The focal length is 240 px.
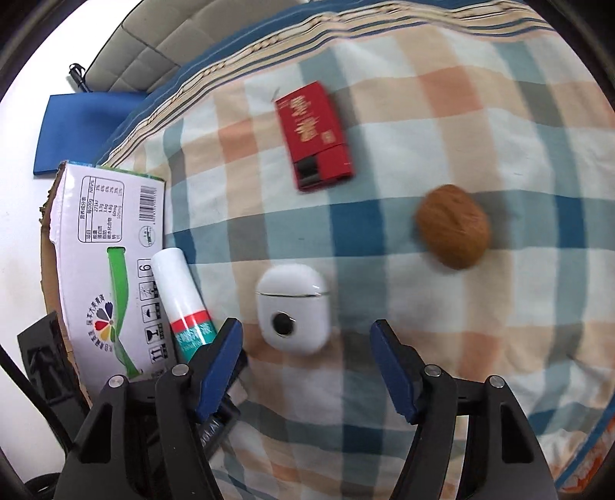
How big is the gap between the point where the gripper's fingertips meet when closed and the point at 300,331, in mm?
6

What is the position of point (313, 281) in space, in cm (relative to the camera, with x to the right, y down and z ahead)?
(0.5, 1.1, 12.7)

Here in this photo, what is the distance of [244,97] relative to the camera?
0.441 ft

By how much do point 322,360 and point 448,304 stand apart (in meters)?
0.08

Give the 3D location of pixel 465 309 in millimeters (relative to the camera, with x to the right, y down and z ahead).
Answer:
(79, 23, 96)

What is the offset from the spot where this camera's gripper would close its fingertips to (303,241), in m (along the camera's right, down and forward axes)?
(-0.002, -0.048, 0.000)

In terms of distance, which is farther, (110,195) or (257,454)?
(257,454)

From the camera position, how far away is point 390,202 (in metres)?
0.11

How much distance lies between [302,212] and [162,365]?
0.19 meters

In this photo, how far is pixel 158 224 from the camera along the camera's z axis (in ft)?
0.60

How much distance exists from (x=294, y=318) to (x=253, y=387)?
0.07 meters

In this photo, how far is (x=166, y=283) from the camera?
162 millimetres

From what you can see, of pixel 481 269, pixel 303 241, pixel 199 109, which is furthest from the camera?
pixel 199 109

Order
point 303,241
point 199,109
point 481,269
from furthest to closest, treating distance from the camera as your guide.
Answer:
1. point 199,109
2. point 303,241
3. point 481,269

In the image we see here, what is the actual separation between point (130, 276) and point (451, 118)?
24.3 centimetres

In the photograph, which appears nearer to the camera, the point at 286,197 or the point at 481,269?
the point at 481,269

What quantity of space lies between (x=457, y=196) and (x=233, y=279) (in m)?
0.14

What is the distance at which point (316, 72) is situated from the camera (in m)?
0.11

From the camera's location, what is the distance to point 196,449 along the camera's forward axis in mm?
42

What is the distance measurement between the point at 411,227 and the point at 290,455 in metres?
0.19

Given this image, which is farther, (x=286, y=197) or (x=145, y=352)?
(x=145, y=352)

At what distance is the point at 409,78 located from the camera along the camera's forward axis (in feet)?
0.29

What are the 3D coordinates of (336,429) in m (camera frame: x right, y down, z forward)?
(0.021, 0.112, 0.129)

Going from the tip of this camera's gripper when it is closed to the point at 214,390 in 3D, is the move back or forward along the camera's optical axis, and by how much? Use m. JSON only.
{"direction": "back", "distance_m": 0.057}

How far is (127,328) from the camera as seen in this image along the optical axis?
149 millimetres

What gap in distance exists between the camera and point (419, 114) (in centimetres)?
9.3

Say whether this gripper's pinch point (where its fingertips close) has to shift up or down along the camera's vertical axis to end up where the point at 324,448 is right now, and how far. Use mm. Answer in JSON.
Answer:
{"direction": "down", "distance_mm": 100}
